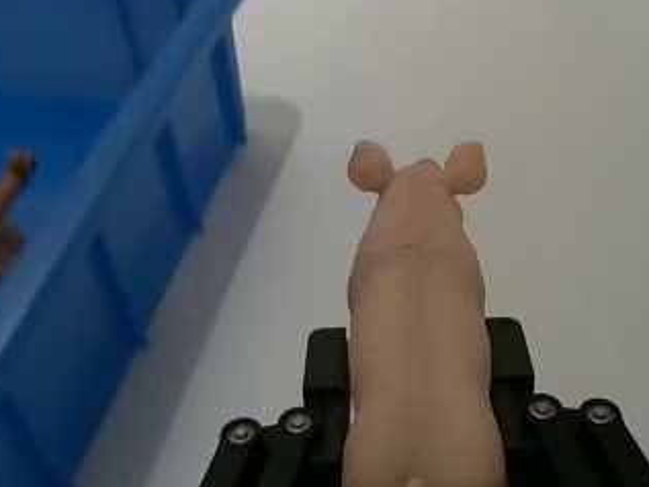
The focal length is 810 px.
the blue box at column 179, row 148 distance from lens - 0.25 metres
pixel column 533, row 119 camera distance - 0.31 metres
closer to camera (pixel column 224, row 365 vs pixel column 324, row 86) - Pixel column 224, row 365
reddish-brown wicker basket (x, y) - Not visible
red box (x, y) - Red box not visible
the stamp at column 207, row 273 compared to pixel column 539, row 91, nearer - Stamp not found
